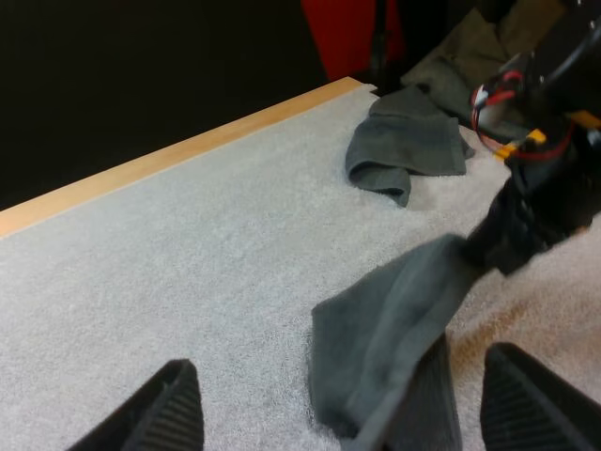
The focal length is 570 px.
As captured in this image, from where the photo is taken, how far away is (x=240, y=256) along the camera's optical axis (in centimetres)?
59.3

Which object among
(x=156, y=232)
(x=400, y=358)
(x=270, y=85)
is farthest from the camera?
(x=270, y=85)

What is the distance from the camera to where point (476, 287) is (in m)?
0.563

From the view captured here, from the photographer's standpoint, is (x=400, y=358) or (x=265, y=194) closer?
(x=400, y=358)

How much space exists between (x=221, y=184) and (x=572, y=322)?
0.409 metres

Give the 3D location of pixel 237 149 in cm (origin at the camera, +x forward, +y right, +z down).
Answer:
(74.7, -10.2, -11.3)

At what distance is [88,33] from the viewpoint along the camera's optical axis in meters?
0.710

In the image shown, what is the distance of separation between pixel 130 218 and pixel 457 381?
15.23 inches

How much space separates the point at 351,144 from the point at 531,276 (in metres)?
0.270

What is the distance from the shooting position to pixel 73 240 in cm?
61.2

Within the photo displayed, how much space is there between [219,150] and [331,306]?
12.76 inches

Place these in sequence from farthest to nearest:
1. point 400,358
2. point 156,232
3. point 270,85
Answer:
point 270,85 > point 156,232 > point 400,358

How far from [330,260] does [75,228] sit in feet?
0.917

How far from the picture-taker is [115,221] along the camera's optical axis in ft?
2.085

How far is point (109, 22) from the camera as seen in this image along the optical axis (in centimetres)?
71.9

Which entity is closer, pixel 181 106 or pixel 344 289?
pixel 344 289

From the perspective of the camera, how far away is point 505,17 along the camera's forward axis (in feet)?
2.882

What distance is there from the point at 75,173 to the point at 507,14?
66.9 cm

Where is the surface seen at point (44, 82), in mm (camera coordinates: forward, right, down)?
(698, -327, -186)

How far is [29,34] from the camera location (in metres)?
0.670

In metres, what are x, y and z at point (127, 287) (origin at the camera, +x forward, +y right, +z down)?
(0.559, -0.182, 0.050)

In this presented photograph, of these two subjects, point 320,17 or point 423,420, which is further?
point 320,17

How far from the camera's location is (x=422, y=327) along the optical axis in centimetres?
41.9
